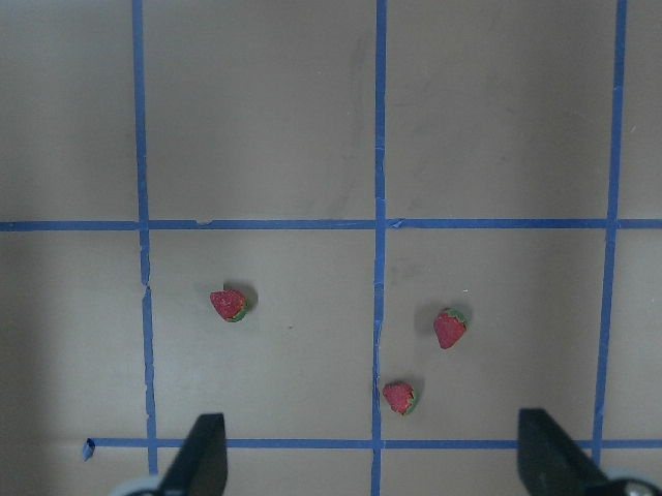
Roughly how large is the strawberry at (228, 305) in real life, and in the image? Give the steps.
True span: about 3.2 cm
Opposite edges: (213, 305), (246, 305)
Span in the image = 246 - 213 = 33 px
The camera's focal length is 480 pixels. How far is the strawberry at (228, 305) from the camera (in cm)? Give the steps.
Depth = focal length * true span / span in the image = 480 * 3.2 / 33 = 46.5 cm
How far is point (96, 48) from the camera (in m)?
0.480
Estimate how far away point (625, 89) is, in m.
0.477
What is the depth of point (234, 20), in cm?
47.6
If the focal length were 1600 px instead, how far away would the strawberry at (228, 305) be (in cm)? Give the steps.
Depth = focal length * true span / span in the image = 1600 * 3.2 / 33 = 155.2 cm
